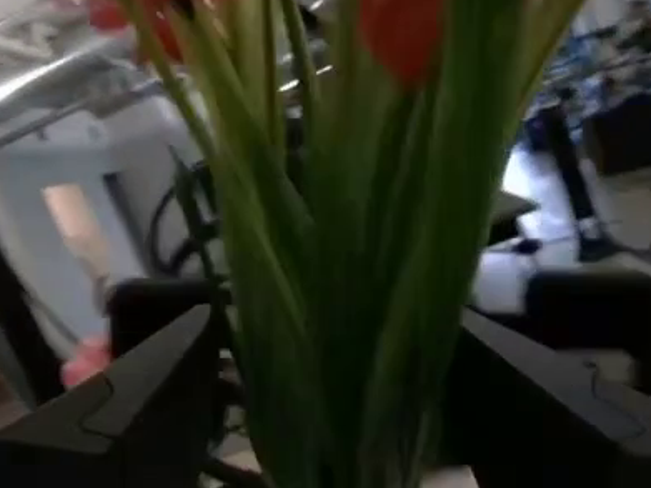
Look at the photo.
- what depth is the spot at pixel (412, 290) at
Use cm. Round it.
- approximately 8 cm
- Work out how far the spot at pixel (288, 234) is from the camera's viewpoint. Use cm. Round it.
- approximately 8 cm
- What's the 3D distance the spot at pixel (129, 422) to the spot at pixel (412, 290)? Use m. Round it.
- approximately 0.04 m
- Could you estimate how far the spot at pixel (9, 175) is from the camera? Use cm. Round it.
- approximately 473 cm
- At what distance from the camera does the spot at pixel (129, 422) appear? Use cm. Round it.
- approximately 6 cm
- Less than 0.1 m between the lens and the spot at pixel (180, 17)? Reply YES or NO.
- YES
